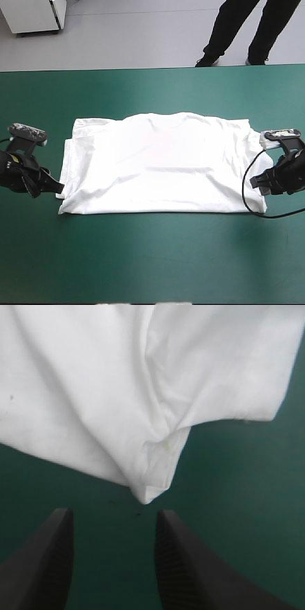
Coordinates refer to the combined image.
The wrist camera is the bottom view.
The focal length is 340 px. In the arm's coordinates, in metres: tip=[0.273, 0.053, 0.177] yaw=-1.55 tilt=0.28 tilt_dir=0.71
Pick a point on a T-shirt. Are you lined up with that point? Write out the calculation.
T-shirt: at (98, 370)
Where the gripper would land: (136, 482)
Offset right in the picture: about -0.027 m
Offset up in the picture: about 0.064 m
Picture right, in the arm's axes = (cos(yaw), sin(yaw)) = (cos(-1.55), sin(-1.55)) = (0.021, -1.000)
Picture up, in the arm's axes = (-sin(yaw), cos(yaw)) = (1.000, 0.021)
Move = offset right * picture right + offset up * picture up = -0.027 * (0.021, -1.000) + 0.064 * (1.000, 0.021) = (0.063, 0.028) m
New position = tip + move = (0.273, 0.053) + (0.063, 0.028) = (0.336, 0.081) m
Length of the move = sqrt(0.063^2 + 0.028^2) = 0.069 m
Lined up (within 0.02 m)? 0.069 >= 0.02, so no
